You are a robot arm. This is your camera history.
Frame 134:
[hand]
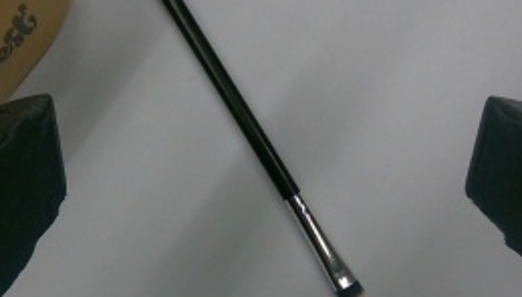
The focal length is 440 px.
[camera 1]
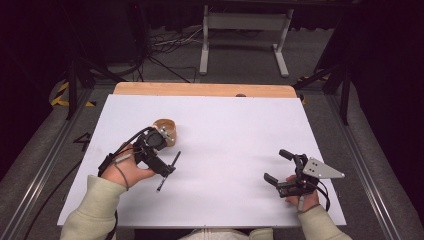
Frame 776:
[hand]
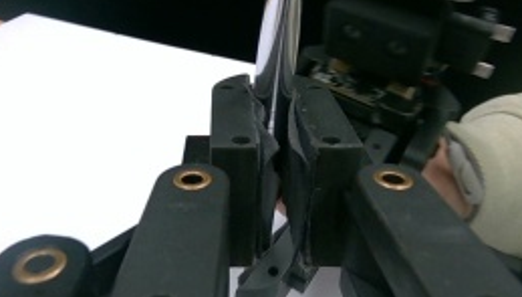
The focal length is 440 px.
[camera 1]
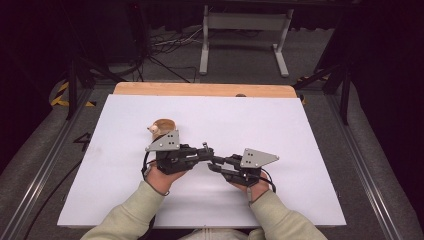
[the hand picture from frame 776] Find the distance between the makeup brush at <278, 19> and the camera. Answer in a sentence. The makeup brush at <278, 19> is at a depth of 9.5 centimeters.
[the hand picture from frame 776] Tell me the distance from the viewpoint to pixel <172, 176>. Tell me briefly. Pixel <172, 176> has a depth from the camera of 7.7 centimeters.
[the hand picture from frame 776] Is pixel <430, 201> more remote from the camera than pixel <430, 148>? no
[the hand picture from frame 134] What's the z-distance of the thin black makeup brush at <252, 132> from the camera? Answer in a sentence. The depth at the thin black makeup brush at <252, 132> is 17.2 centimeters.
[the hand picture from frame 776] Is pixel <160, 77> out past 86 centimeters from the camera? no
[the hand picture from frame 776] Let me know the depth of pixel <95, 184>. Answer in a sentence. The estimated depth of pixel <95, 184> from the camera is 30.6 centimeters.
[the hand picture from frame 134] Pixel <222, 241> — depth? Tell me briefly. In camera coordinates, pixel <222, 241> has a depth of 17.4 centimeters.
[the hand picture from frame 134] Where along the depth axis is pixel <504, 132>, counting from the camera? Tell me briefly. Pixel <504, 132> appears at a camera distance of 8.0 centimeters.
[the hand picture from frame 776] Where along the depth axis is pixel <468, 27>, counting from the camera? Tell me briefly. The camera is separated from pixel <468, 27> by 19.2 centimeters.
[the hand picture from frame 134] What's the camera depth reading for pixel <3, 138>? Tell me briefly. The z-distance from the camera to pixel <3, 138> is 7.1 centimeters.
